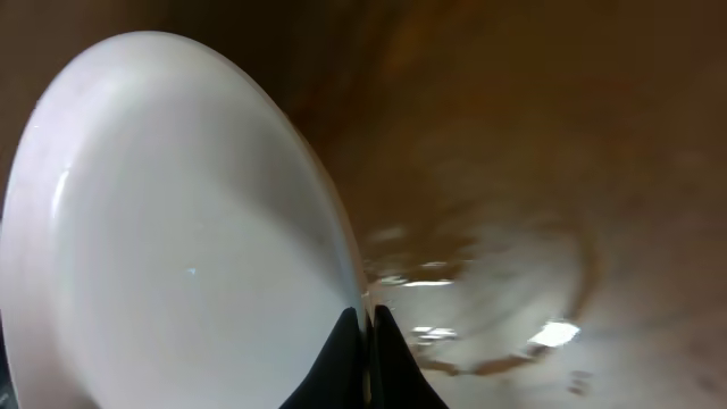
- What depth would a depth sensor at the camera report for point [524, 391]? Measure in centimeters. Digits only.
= 25.9
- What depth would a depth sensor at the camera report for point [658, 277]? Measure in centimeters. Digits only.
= 21.9
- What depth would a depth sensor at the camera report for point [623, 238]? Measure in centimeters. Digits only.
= 21.5
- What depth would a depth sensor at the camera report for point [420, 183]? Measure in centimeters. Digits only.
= 23.4
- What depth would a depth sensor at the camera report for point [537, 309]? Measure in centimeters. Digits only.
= 24.0
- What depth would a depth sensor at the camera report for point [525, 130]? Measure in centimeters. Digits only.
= 21.2
